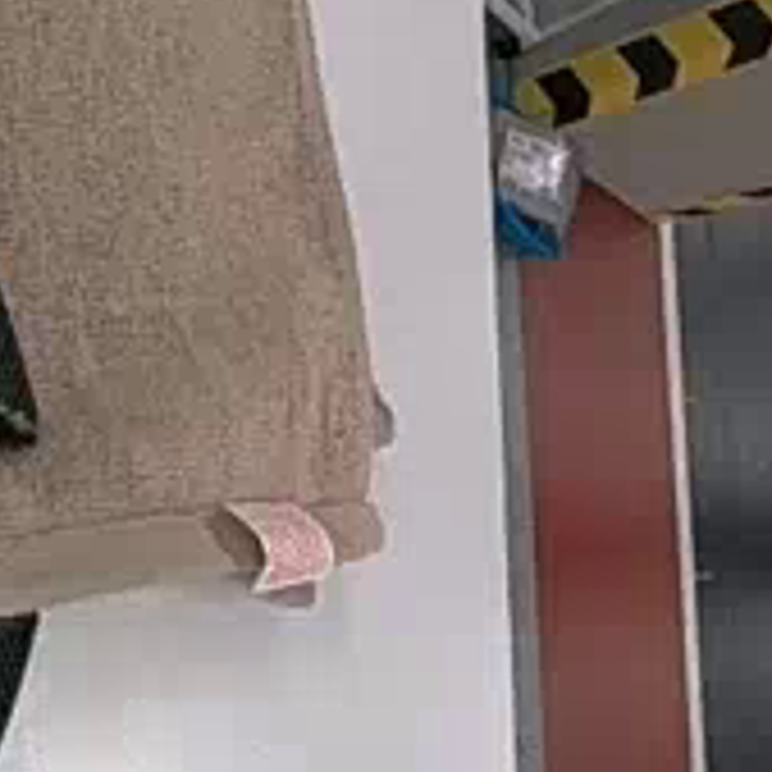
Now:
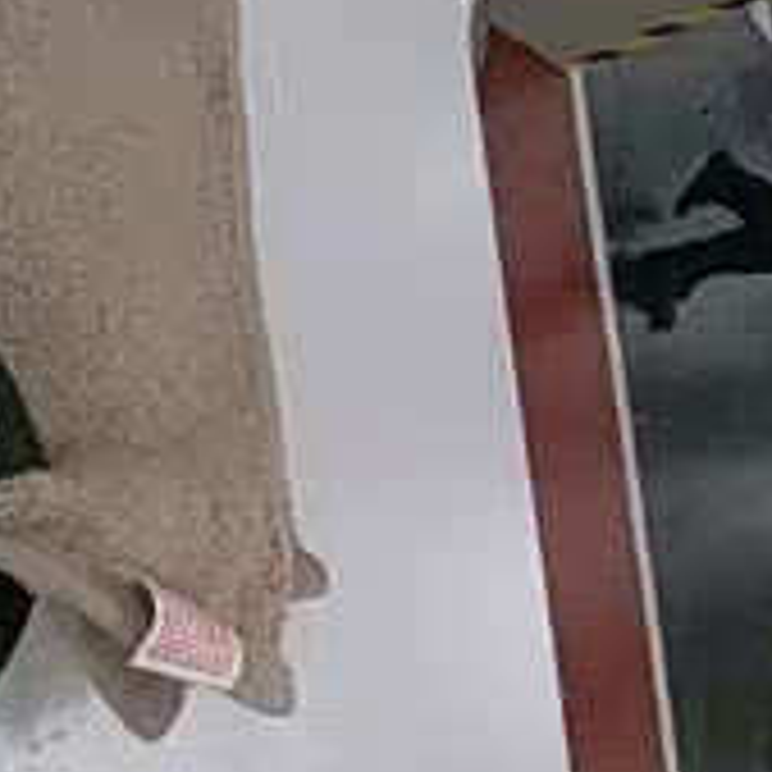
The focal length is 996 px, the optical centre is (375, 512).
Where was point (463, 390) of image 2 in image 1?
out of view
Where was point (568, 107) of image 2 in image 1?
[656, 261]
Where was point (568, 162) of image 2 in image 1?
[652, 309]
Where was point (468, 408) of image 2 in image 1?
out of view
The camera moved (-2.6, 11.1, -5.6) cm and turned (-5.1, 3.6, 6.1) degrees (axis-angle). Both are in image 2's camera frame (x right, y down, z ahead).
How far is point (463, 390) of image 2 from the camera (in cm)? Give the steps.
In image 1: out of view, so can't triangulate
Depth by eye ≈ 41.7 cm
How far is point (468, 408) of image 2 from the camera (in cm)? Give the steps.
In image 1: out of view, so can't triangulate
Depth by eye ≈ 42.0 cm
